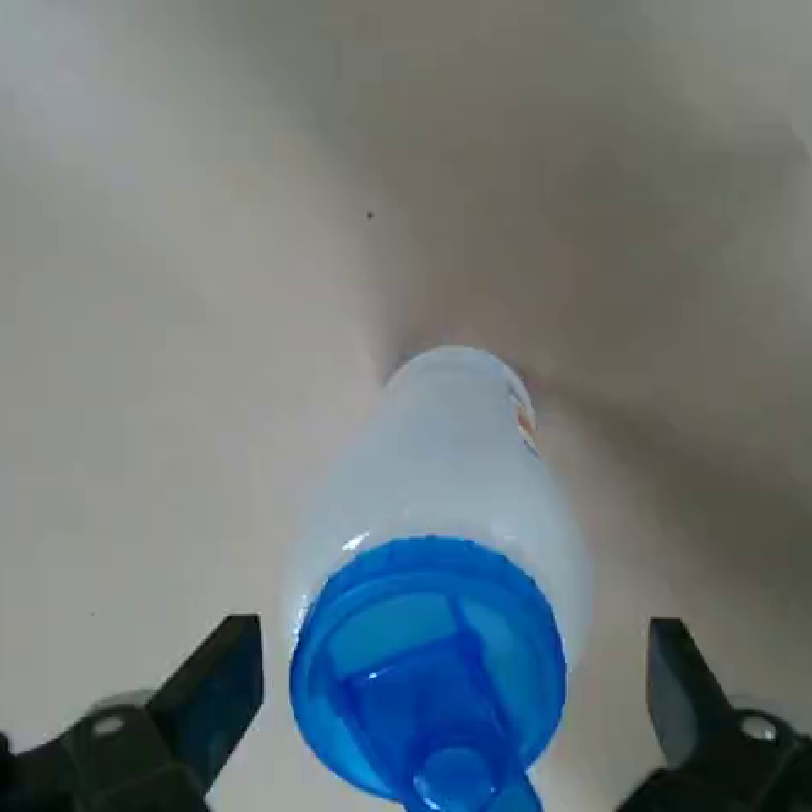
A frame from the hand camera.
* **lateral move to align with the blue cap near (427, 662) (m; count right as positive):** -0.005
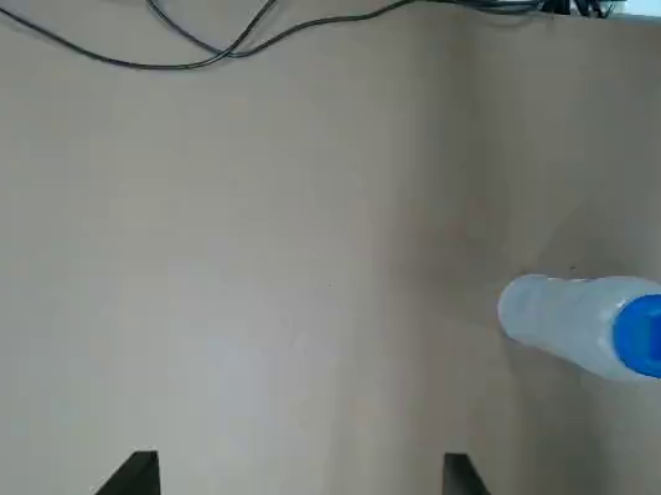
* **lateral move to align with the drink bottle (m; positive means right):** 0.217
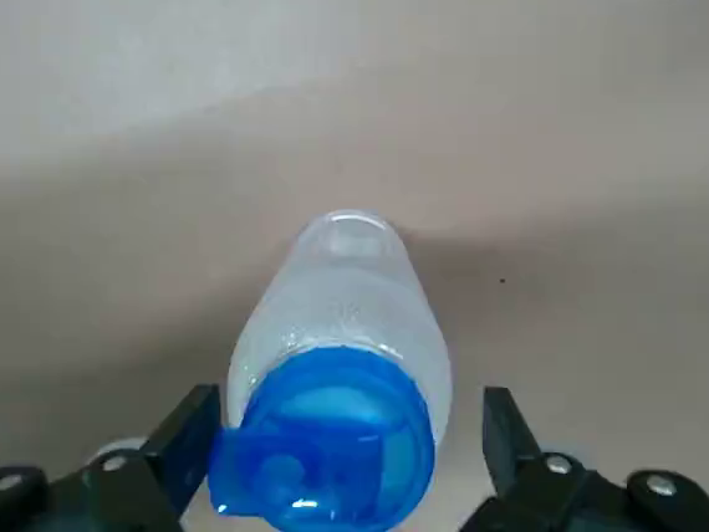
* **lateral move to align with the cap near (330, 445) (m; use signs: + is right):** -0.004
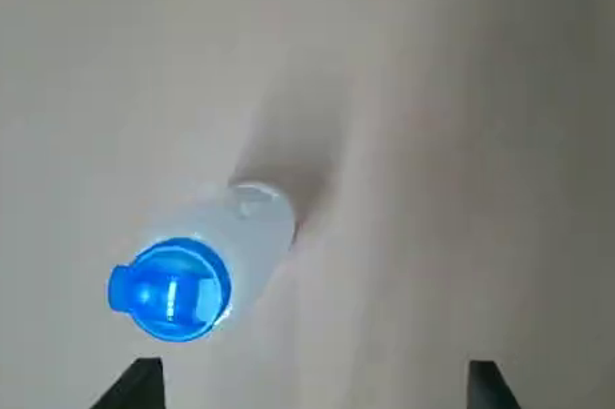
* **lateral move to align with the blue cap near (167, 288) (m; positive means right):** -0.096
